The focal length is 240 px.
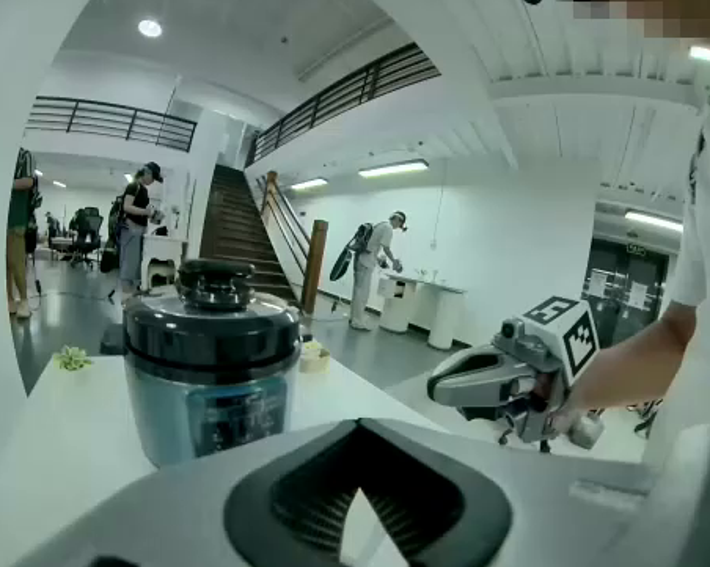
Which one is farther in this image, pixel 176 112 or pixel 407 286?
pixel 176 112

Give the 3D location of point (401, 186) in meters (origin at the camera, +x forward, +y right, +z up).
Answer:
(3.801, 0.766, 1.624)

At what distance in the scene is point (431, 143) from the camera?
2938 millimetres

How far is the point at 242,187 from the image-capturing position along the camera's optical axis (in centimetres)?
507.6

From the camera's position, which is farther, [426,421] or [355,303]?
[355,303]

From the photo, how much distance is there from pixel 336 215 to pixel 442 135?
8.765 ft

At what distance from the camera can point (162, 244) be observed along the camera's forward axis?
200.0 centimetres

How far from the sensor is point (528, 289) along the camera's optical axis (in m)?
2.414

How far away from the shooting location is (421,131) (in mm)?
2592

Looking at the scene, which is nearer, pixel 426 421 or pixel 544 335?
pixel 544 335

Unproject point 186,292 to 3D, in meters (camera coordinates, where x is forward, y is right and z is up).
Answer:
(0.262, -0.214, -0.008)

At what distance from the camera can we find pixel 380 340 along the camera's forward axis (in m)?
2.778

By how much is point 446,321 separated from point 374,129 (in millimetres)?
2593

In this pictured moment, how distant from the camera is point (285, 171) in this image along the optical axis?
16.121 ft

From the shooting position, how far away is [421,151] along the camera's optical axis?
322.0 centimetres

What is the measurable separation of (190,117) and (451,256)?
21.597 ft

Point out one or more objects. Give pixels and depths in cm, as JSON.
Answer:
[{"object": "cooker", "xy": [214, 366], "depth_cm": 20.9}]

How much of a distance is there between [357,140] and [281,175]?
2675mm
